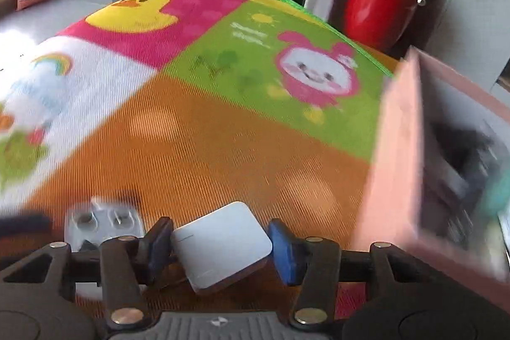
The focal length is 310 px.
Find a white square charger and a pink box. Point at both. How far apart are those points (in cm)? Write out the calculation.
White square charger: at (222, 251), depth ≈ 12.3 cm
Pink box: at (445, 169), depth ≈ 18.6 cm
Difference in the image plane ≈ 16.7 cm
Depth difference = 18.6 - 12.3 = 6.3 cm
Total distance = √(difference in the image plane² + depth difference²) = √(16.7² + 6.3²) = 17.8 cm
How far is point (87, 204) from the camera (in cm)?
17.7
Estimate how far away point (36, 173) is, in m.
0.185
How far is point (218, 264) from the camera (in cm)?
12.0
